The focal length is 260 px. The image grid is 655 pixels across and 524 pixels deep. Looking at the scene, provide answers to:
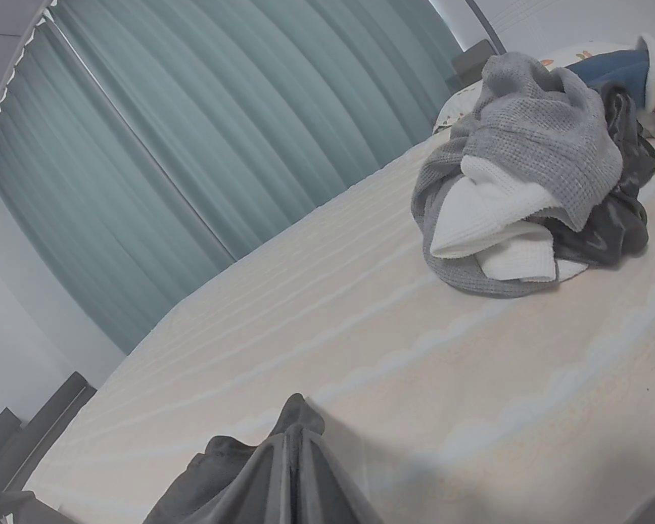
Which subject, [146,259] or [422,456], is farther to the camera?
[146,259]

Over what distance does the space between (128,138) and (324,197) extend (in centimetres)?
120.5

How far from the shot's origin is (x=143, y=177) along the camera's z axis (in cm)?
130.6

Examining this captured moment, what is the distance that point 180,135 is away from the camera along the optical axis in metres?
1.220

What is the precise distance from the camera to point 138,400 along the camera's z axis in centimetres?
39.3

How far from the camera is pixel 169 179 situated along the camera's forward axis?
1.320 m

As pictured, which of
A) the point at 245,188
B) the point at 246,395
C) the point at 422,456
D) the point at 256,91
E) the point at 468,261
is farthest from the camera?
the point at 245,188

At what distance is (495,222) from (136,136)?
1.734 meters

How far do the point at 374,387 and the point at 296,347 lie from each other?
0.417 feet

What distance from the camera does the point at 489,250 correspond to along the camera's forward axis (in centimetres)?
17.9

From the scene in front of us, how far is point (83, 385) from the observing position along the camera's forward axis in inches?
54.55

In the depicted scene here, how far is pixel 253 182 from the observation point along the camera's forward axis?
52.55 inches

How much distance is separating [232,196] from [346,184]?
2.001 feet

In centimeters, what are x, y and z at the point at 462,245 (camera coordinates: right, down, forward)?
(9.6, -1.3, 18.0)

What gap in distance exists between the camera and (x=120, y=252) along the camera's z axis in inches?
58.69

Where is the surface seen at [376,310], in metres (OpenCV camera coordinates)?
(0.049, 0.046, 0.254)

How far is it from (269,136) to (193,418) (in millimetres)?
1284

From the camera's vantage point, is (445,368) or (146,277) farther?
(146,277)

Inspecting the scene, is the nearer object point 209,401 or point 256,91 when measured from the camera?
point 209,401

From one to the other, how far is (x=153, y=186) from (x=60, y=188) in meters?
0.883

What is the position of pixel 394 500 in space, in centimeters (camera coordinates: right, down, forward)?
(3.8, 11.3, 9.6)

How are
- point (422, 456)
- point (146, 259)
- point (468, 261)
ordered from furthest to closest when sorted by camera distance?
point (146, 259)
point (468, 261)
point (422, 456)

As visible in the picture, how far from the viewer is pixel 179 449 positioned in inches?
8.36
